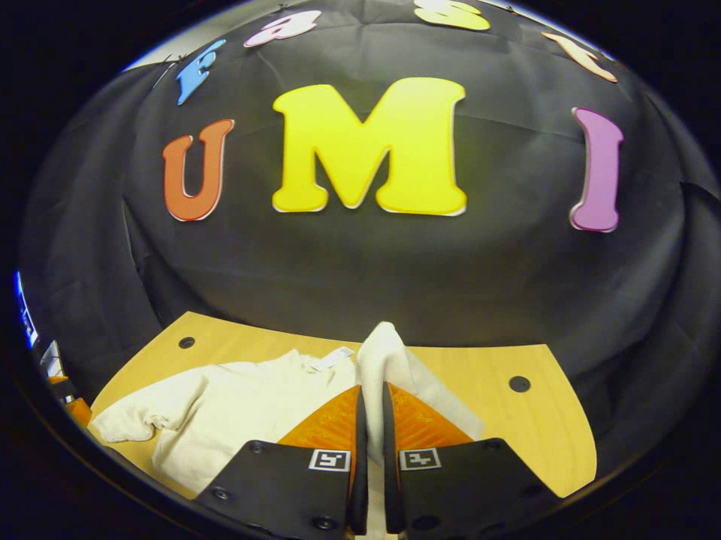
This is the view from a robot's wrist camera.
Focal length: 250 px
Between the spot at x=348, y=432 and the spot at x=543, y=129, the one more in the foreground is the spot at x=348, y=432.
The camera sees the spot at x=426, y=101 at a depth of 32.6 cm.
The distance from the camera to the spot at x=312, y=378 is 45.5 cm.
The spot at x=269, y=214 lies at roughly 49.9 cm from the camera.
